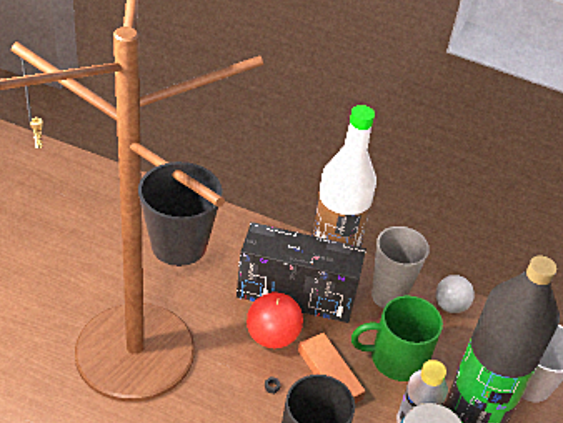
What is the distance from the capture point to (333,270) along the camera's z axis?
1.23 m

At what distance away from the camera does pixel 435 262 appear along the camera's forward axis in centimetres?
233.9

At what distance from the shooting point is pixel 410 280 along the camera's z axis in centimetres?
127.2

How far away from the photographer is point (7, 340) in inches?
48.26

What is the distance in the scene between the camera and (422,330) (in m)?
1.26

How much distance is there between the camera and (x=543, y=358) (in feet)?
4.11
